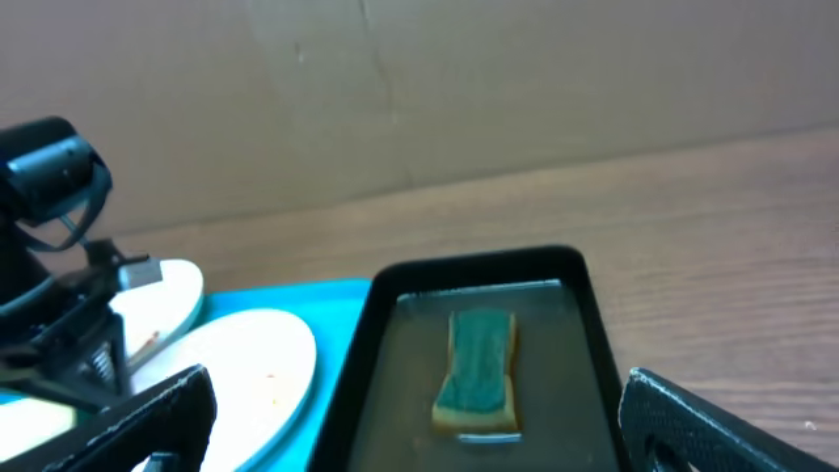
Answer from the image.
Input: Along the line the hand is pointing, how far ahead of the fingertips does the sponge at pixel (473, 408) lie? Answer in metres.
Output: Close to 0.127 m.
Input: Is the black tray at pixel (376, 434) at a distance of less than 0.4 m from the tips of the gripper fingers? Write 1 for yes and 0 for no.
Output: 1
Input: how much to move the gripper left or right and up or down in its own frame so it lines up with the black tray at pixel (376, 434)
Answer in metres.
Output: The in-plane displacement from the gripper axis to the black tray at pixel (376, 434) amounts to 0.028 m left and 0.181 m down.
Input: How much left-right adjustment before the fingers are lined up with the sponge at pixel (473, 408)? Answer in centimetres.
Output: 3.6 cm right to line up with the sponge at pixel (473, 408).
